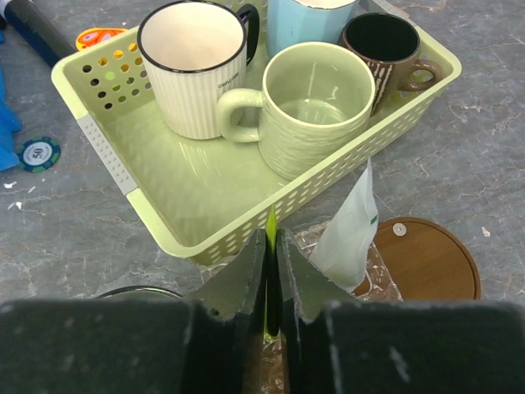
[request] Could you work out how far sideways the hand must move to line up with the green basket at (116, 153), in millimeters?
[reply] left 112 mm
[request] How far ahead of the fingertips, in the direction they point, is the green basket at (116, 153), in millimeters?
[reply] 104 mm
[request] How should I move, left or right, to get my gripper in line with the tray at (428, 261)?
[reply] right
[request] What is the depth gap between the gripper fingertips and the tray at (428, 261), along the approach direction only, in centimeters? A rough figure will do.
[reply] 6 cm
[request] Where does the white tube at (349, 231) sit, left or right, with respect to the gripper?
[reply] right
